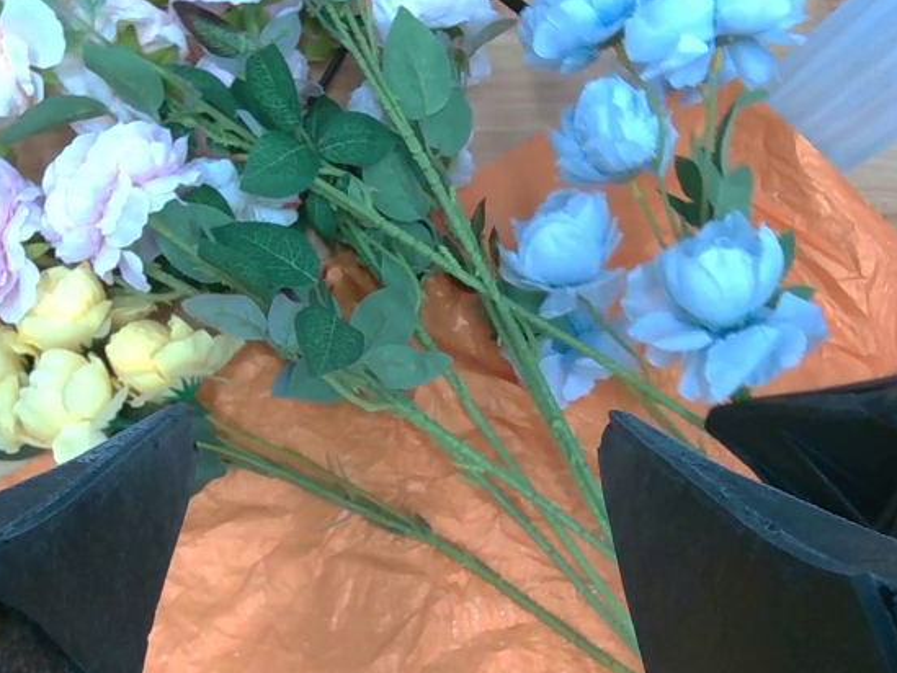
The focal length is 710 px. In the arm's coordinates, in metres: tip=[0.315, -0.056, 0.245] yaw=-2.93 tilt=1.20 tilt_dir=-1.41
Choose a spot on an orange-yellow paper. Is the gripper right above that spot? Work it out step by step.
Orange-yellow paper: at (325, 628)
Where the gripper would land: (329, 504)
Error right in the picture: about 0.000 m
Error up in the picture: about -0.060 m
Picture right, in the arm's axes = (cos(yaw), sin(yaw)) = (cos(-2.93), sin(-2.93)) = (-0.978, -0.210)
Picture up, in the arm's axes = (-sin(yaw), cos(yaw)) = (0.210, -0.978)
Move = error right * picture right + error up * picture up = 0.000 * (-0.978, -0.210) + (-0.060) * (0.210, -0.978) = (-0.013, 0.059) m
Goal = tip + move = (0.315, -0.056) + (-0.013, 0.059) = (0.302, 0.003) m
Distance to move = sqrt((-0.013)^2 + 0.059^2) = 0.060 m
Lined up (within 0.02 m)? 0.060 >= 0.02, so no
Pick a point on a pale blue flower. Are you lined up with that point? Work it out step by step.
Pale blue flower: at (709, 325)
Where the gripper would land: (329, 504)
Error right in the picture: about 0.130 m
Error up in the picture: about 0.058 m
Picture right, in the arm's axes = (cos(yaw), sin(yaw)) = (cos(-2.93), sin(-2.93)) = (-0.978, -0.210)
Picture up, in the arm's axes = (-sin(yaw), cos(yaw)) = (0.210, -0.978)
Move = error right * picture right + error up * picture up = 0.130 * (-0.978, -0.210) + 0.058 * (0.210, -0.978) = (-0.115, -0.084) m
Goal = tip + move = (0.315, -0.056) + (-0.115, -0.084) = (0.200, -0.140) m
Distance to move = sqrt((-0.115)^2 + (-0.084)^2) = 0.142 m
Lined up (within 0.02 m)? 0.142 >= 0.02, so no
